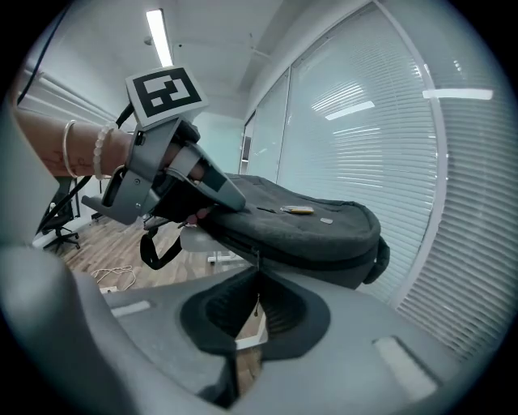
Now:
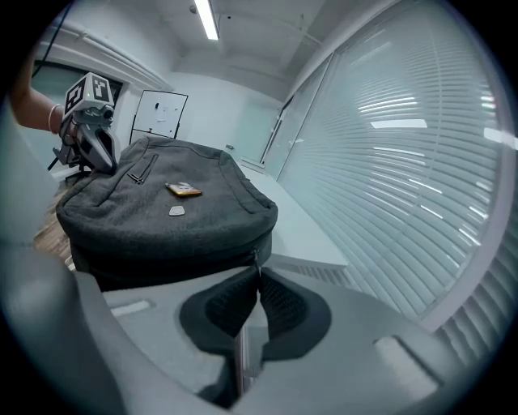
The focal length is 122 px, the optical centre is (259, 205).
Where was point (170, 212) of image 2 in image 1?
[328, 221]
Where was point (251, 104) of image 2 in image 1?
[215, 127]
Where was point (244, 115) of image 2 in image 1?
[212, 139]
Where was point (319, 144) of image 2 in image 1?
[310, 152]
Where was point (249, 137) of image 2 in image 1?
[222, 159]
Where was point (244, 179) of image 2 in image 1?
[297, 194]
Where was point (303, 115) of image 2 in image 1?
[279, 129]
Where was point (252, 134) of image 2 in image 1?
[223, 155]
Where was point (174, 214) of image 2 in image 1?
[331, 221]
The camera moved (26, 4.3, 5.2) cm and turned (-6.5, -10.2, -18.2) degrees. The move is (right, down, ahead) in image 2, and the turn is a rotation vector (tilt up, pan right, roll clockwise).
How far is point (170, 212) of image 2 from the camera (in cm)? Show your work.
Match in image 1: (328, 221)
Lens distortion: too large to triangulate
Estimated depth ≈ 13.3 cm
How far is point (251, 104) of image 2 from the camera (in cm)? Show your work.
Match in image 1: (215, 127)
Lens distortion: too large to triangulate
Estimated depth ≈ 236.7 cm
